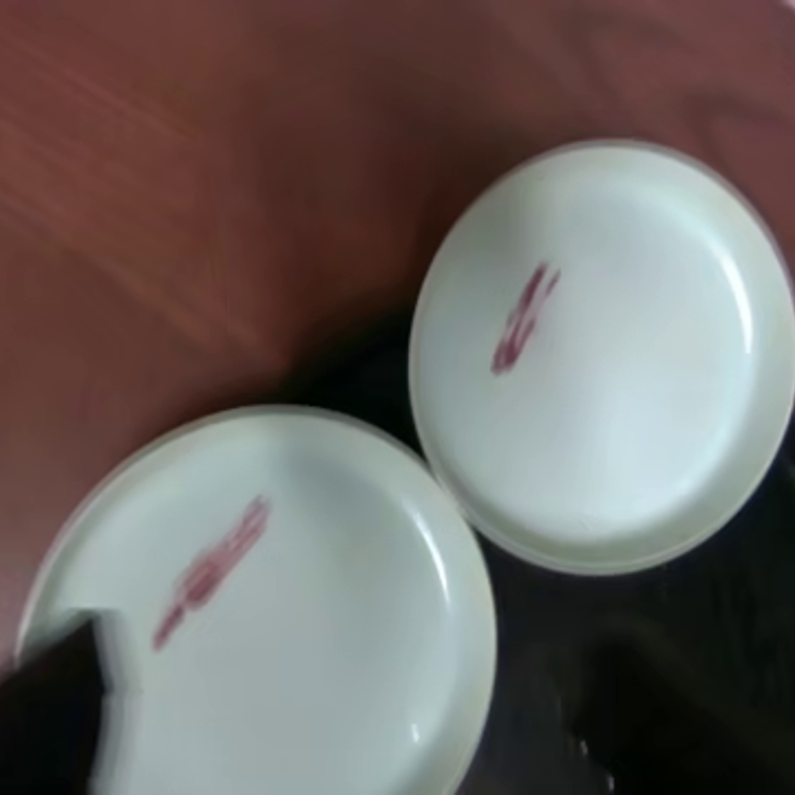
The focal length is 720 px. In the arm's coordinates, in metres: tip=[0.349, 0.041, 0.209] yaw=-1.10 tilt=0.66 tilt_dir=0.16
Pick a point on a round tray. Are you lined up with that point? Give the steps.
Round tray: at (791, 641)
Spot straight below the gripper: (236, 563)
Offset right in the image ≈ 0.272 m
Offset up in the image ≈ -0.042 m
Image right, in the arm's axes = (cos(yaw), sin(yaw)) = (cos(-1.10), sin(-1.10)) = (0.454, -0.891)
Image up, in the arm's axes = (-sin(yaw), cos(yaw)) = (0.891, 0.454)
Move = offset right × image right + offset up × image up = 0.272 × (0.454, -0.891) + (-0.042) × (0.891, 0.454) = (0.086, -0.261) m
Goal = tip + move = (0.349, 0.041) + (0.086, -0.261) = (0.435, -0.220) m
Distance to move = √(0.086² + (-0.261)²) = 0.275 m
Lined up (within 0.02 m)? 0.275 ≥ 0.02, so no
